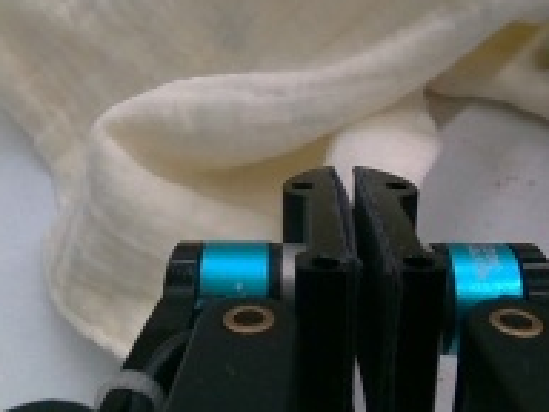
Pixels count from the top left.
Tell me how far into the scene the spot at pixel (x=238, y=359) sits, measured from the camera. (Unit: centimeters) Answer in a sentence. The distance between the lens and the spot at pixel (x=238, y=359) is 6.5 cm.
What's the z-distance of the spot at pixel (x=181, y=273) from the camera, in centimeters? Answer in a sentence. The spot at pixel (x=181, y=273) is at a depth of 8.3 cm.
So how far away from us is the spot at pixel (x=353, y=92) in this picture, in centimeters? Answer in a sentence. Looking through the camera, the spot at pixel (x=353, y=92) is about 15.6 cm away.
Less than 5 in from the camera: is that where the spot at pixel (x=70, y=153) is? No.
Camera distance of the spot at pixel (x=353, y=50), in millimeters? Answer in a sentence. In camera coordinates, the spot at pixel (x=353, y=50) has a depth of 169 mm.
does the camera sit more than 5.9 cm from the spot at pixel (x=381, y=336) Yes.
